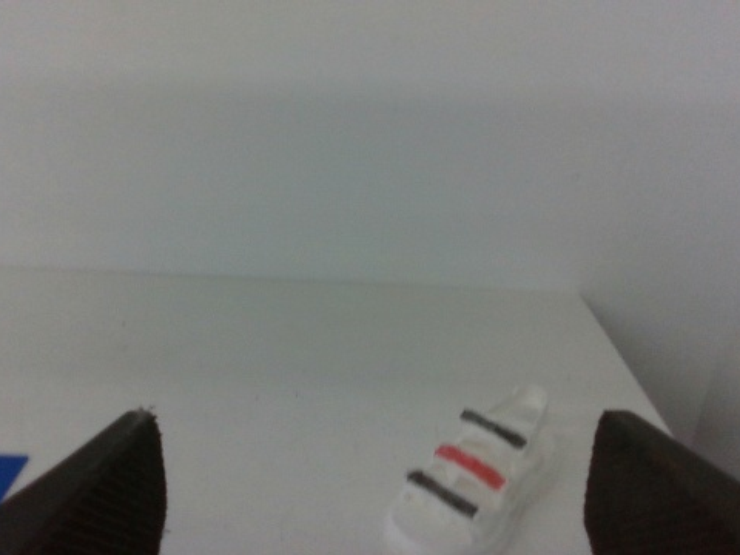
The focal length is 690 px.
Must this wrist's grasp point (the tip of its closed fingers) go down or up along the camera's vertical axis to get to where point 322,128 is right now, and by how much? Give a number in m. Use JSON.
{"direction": "up", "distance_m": 0.160}

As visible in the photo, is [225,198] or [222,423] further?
[225,198]

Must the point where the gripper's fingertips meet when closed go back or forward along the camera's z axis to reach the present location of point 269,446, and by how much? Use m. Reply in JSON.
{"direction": "forward", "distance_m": 0.300}

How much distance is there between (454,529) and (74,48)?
47.9cm

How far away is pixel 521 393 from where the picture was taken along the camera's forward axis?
1.544 feet

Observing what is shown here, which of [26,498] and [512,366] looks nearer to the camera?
[26,498]

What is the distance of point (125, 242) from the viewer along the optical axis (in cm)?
63.6

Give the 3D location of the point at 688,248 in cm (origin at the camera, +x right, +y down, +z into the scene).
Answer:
(28.7, -2.6, 65.1)

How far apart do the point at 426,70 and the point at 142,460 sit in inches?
20.61

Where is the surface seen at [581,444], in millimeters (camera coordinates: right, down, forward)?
(132, 105, 446)

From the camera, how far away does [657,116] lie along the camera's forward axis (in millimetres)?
601

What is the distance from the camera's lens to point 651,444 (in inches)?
4.07

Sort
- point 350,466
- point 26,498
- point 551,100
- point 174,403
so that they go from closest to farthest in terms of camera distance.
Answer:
point 26,498 → point 350,466 → point 174,403 → point 551,100

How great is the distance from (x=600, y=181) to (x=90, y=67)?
0.446m

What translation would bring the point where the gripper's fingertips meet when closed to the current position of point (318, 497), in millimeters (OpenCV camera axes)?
(-29, 88, 263)

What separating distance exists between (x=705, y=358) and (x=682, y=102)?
0.254 metres

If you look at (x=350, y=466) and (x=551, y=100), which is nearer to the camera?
(x=350, y=466)

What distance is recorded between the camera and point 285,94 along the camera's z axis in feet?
1.916

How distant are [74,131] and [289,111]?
18.8cm

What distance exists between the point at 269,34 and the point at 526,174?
0.817 ft

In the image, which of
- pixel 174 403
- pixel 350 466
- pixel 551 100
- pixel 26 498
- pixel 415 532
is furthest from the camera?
pixel 551 100

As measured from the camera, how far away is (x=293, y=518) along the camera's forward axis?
0.365 m

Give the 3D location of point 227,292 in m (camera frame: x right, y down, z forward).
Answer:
(-0.128, 0.013, 0.619)

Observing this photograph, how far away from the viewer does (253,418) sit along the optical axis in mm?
445

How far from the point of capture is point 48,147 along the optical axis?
0.600 metres

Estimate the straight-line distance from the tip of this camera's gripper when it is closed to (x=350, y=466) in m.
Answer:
0.299

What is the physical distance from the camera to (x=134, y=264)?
25.37 inches
